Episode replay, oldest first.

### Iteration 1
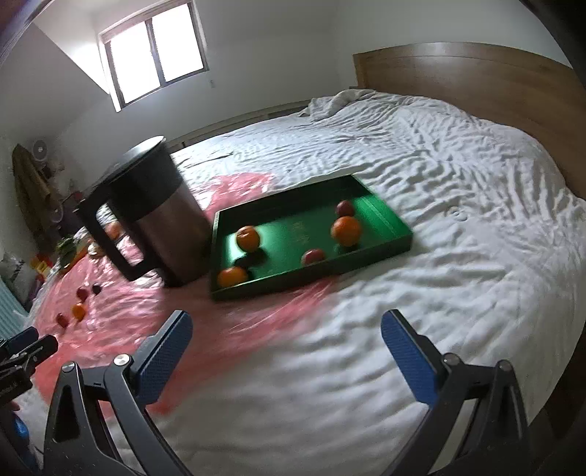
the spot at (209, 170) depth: 77.2 cm
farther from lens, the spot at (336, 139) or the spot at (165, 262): the spot at (336, 139)

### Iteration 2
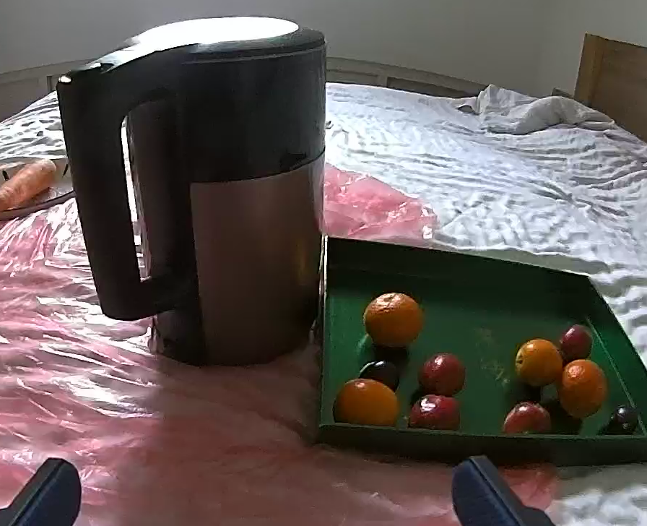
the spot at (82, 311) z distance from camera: 32.3 cm
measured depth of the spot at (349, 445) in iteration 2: 24.4 cm
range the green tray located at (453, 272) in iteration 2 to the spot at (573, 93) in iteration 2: 176.3 cm
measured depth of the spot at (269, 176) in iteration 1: 57.9 cm
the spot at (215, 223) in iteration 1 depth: 41.5 cm
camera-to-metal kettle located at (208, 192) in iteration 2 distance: 24.5 cm
